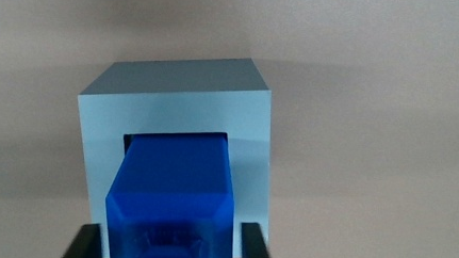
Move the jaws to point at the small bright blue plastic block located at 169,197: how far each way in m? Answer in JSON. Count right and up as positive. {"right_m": -0.001, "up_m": 0.015}
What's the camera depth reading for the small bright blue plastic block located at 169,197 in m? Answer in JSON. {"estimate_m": 0.149}
